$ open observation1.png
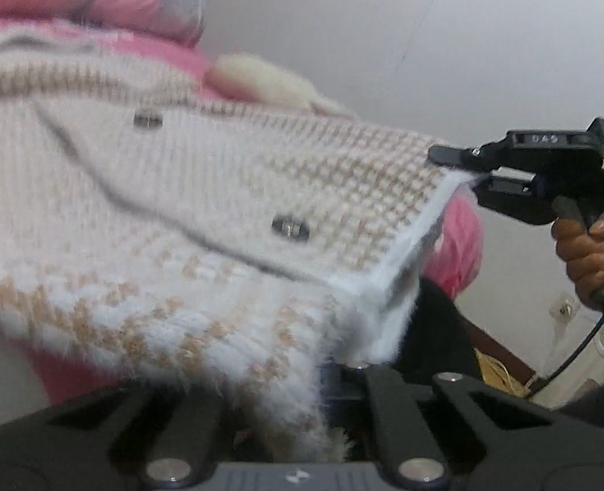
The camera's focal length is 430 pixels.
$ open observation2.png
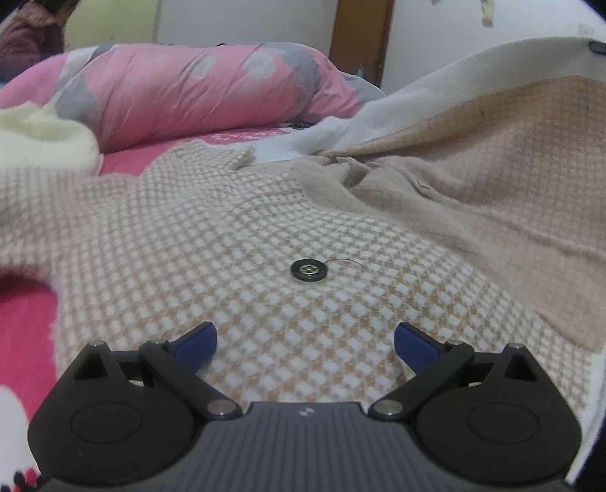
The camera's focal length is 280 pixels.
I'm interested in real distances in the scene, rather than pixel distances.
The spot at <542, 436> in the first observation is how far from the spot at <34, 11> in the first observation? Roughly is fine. 95 cm
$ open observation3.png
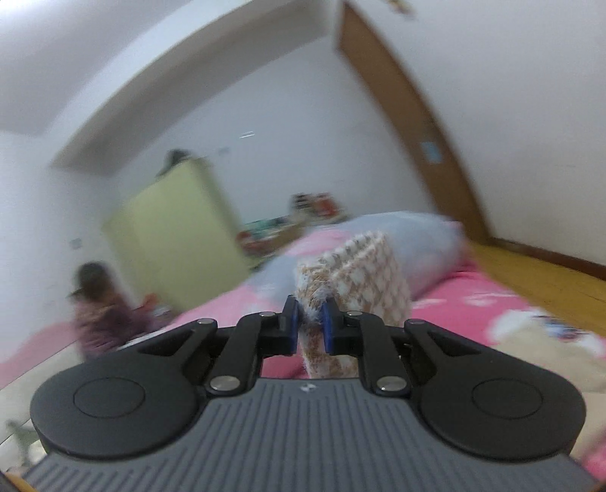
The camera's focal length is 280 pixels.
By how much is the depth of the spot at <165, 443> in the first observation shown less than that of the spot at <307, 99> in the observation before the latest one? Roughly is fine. 67 cm
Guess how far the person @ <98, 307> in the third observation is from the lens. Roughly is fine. 93 cm
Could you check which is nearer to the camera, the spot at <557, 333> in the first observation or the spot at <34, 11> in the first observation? The spot at <34, 11> in the first observation
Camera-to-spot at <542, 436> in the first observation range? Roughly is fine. 6 cm
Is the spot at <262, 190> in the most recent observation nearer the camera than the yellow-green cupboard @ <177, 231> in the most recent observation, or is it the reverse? The yellow-green cupboard @ <177, 231> in the most recent observation
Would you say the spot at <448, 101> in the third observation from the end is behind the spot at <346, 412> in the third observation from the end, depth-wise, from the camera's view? Yep
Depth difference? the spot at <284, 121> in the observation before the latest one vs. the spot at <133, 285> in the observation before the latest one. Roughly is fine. 59 cm
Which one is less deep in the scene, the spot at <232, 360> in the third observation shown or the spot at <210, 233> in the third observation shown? The spot at <232, 360> in the third observation shown
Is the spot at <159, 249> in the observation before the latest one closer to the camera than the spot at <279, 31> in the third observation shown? Yep
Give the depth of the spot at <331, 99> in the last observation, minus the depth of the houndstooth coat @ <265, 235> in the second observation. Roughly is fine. 221 cm
